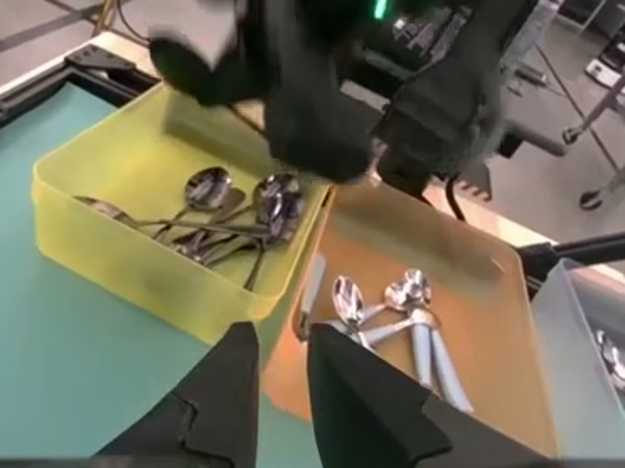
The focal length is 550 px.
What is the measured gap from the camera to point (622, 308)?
0.617 meters

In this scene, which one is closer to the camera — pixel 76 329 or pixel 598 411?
pixel 76 329

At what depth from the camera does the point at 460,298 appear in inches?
21.90

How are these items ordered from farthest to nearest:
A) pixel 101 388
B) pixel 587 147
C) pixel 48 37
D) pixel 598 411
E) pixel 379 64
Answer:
pixel 587 147, pixel 48 37, pixel 379 64, pixel 598 411, pixel 101 388

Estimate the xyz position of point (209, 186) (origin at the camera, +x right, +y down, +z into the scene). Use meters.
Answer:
(-0.095, -0.044, 0.492)

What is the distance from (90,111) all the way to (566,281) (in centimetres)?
49.1

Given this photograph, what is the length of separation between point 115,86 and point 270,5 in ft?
1.240

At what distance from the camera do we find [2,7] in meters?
2.451

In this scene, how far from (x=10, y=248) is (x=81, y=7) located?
9.622 feet

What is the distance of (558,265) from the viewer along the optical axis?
571 mm

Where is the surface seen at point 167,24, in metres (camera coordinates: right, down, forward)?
(-0.814, -1.173, 2.993)

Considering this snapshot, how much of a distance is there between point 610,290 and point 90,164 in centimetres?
52.9

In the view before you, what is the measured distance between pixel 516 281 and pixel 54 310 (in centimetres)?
38.7

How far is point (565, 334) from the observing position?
0.517m

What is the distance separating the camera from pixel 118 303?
1.205ft

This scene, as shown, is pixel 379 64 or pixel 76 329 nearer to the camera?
pixel 76 329

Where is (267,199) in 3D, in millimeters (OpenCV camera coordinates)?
(-45, -33, 521)

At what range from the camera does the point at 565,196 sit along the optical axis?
3.430m

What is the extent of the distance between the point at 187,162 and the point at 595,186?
3.762 metres

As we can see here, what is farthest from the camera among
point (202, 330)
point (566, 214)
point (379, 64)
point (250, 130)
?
point (566, 214)

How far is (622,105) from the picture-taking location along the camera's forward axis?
169.09 inches

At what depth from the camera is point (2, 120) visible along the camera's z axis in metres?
0.443

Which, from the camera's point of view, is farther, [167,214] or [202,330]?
[167,214]
